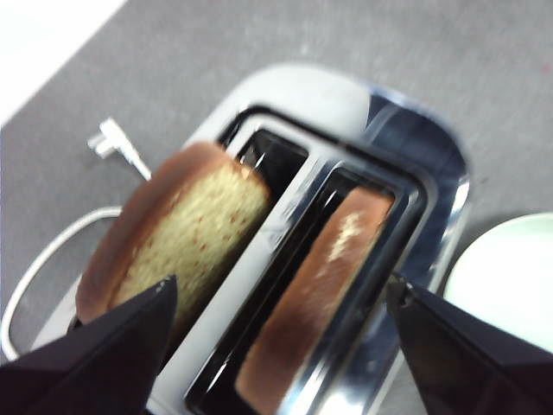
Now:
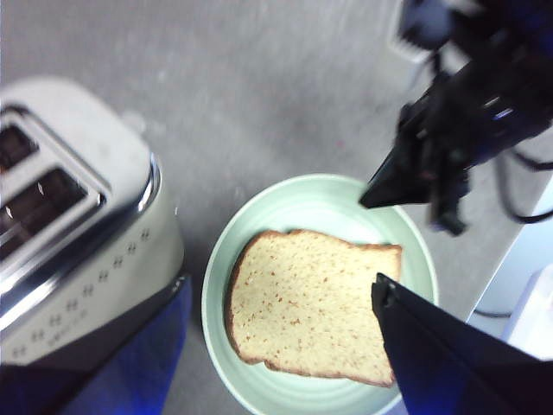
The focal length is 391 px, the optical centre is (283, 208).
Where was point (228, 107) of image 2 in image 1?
[390, 52]
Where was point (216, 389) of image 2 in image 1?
hidden
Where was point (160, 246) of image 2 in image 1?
hidden
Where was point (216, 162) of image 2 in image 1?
hidden
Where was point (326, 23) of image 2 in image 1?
out of view
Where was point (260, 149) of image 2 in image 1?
[448, 92]
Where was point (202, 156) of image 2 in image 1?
hidden
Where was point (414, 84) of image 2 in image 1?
out of view
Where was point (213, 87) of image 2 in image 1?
[365, 34]
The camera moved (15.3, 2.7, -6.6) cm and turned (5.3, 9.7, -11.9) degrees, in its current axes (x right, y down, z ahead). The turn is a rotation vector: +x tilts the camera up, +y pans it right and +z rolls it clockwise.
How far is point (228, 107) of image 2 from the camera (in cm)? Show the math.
Match in image 1: (390, 52)
Lens distortion: small
Corrected for the turn = (390, 52) rotated by (-5.3, -9.7, 11.9) degrees = (344, 114)
Disparity in x = 344 - 228 = 116 px
Pixels from centre = 344 - 283 = 61 px
Depth = (focal length * move right - pixels from centre * move ahead) / disparity = (391 * 15.3 - 61 * (-6.6)) / 116 = (5982.3 - (-402.6)) / 116 = 6384.9 / 116 = 55.0 cm
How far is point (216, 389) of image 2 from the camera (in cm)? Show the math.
Match in image 1: hidden, so can't triangulate
Depth: about 36.4 cm
